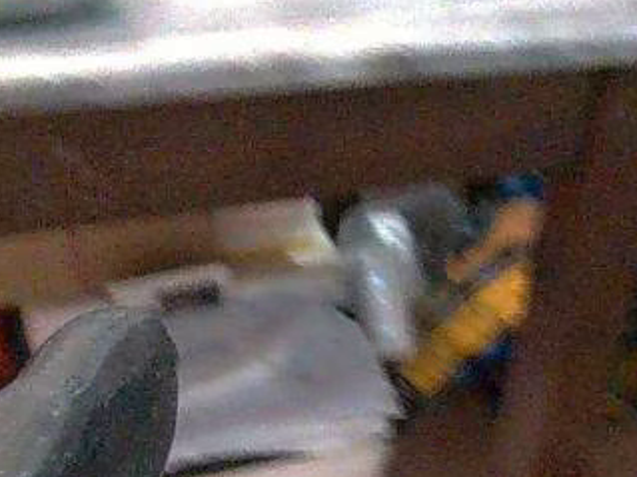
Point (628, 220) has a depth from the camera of 0.539 m.
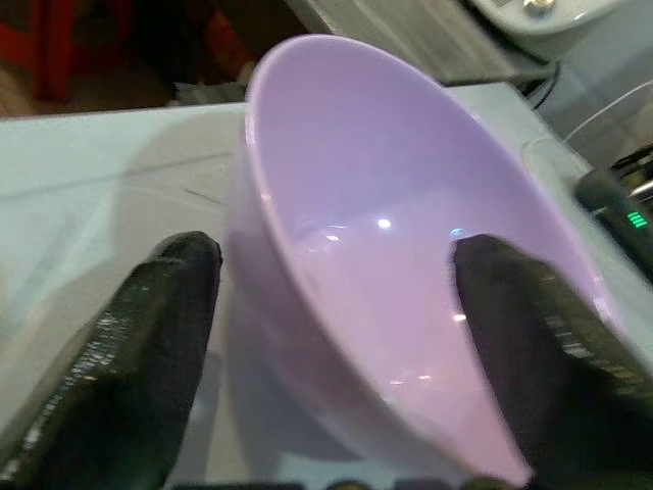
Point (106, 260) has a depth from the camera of 0.117 m.
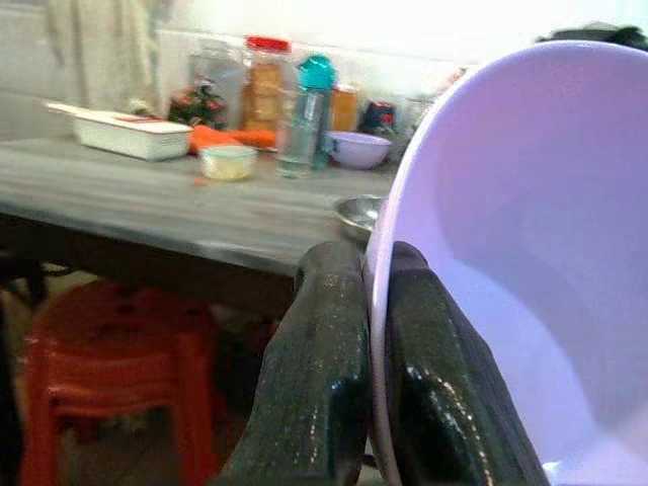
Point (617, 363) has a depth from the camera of 0.134 m.
